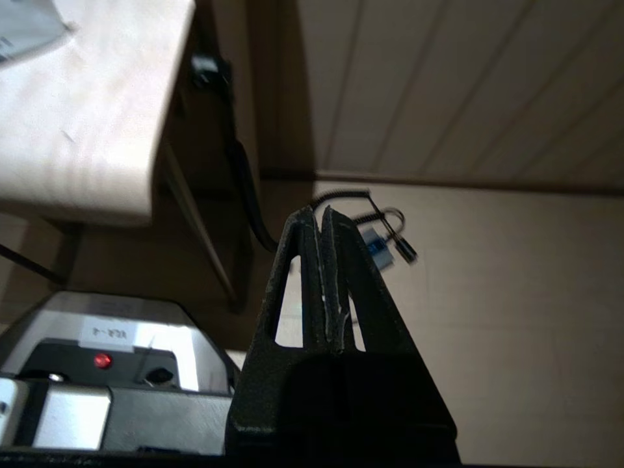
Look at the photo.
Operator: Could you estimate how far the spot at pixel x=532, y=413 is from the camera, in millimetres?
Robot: 1002mm.
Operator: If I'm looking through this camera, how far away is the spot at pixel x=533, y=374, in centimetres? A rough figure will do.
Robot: 103cm.
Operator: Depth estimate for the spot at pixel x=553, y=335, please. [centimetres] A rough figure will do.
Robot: 105cm.
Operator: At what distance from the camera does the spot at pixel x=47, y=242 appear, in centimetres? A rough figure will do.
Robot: 107cm.
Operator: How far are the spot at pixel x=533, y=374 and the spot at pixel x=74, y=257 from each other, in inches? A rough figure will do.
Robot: 47in.
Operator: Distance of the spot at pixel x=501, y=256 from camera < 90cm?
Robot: No.
